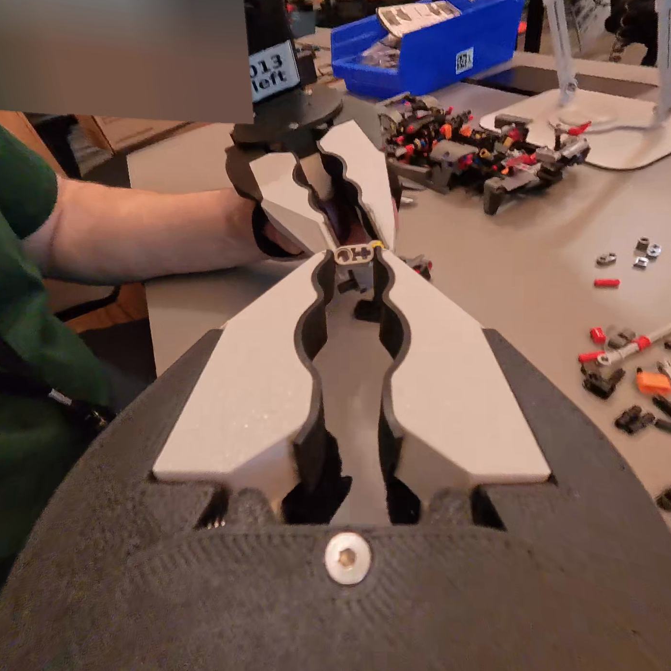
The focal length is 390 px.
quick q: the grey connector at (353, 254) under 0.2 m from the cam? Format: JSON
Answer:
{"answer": true}
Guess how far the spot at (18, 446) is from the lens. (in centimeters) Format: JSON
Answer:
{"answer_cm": 22.0}
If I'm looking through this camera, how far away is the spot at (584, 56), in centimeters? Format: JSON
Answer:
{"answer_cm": 232.7}
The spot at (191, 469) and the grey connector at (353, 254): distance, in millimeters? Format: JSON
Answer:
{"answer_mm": 105}
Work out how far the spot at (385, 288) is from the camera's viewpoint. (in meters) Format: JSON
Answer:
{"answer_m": 0.116}
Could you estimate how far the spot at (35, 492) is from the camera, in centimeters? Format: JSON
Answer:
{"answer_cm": 22.3}
